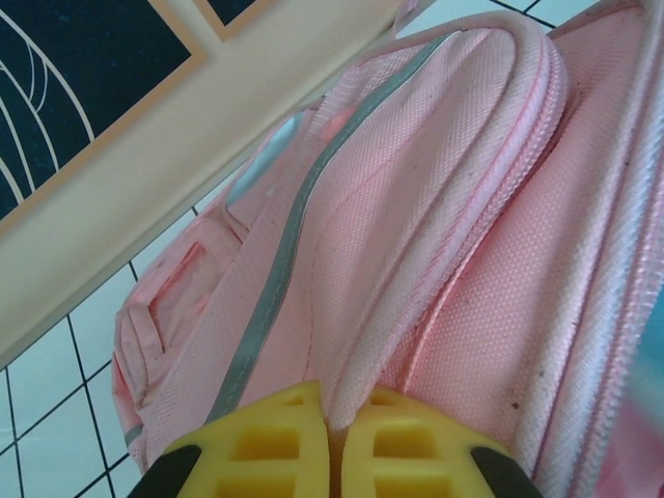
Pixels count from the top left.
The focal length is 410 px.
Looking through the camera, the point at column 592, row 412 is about three inches away.
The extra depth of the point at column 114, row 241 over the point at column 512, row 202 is sixteen inches.
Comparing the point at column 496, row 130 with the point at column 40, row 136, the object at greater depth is the point at column 40, row 136.
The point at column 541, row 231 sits three inches from the camera.
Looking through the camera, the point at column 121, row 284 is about nineteen inches away.
